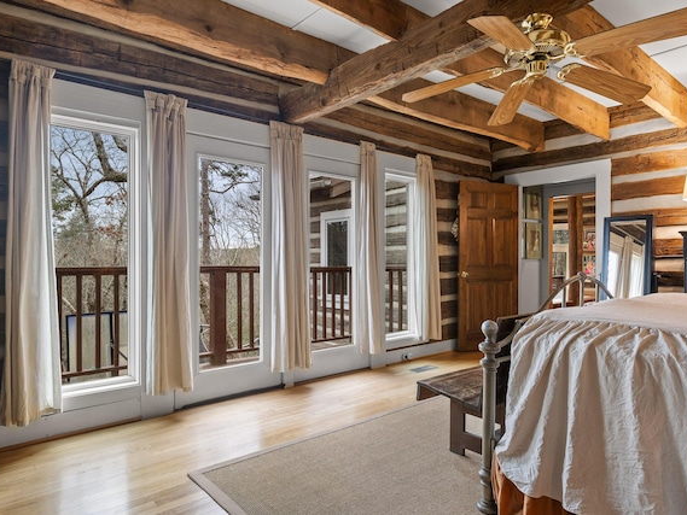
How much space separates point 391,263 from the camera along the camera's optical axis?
6.22 m

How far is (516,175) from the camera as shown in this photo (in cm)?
587

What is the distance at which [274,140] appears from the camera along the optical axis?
3.82 meters

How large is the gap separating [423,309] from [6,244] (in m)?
3.84

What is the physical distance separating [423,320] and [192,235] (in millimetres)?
2757

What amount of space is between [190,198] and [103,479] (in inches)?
76.6

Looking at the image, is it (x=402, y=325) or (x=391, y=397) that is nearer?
(x=391, y=397)

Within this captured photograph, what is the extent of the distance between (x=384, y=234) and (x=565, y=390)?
3184mm

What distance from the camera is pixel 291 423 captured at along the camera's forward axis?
3120 millimetres

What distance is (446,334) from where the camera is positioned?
18.1ft

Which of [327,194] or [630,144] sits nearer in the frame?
[630,144]

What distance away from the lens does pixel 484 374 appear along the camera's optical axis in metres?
1.95

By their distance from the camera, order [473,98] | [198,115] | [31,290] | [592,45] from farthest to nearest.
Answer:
[473,98], [198,115], [31,290], [592,45]

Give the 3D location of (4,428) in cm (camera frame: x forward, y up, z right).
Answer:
(266, -104, -206)

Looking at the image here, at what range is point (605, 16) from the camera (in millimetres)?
3035

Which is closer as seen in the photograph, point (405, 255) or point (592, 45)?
point (592, 45)

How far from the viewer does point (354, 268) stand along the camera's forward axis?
14.9 ft

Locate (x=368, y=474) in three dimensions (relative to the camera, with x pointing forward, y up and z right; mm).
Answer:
(2400, -1169, 136)

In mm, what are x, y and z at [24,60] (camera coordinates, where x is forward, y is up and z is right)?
(2674, 1198, -1941)

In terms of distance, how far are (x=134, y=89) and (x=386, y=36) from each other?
1.79 metres

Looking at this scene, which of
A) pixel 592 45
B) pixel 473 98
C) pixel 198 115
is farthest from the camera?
pixel 473 98

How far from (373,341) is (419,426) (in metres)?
1.47

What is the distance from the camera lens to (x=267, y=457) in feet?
8.49
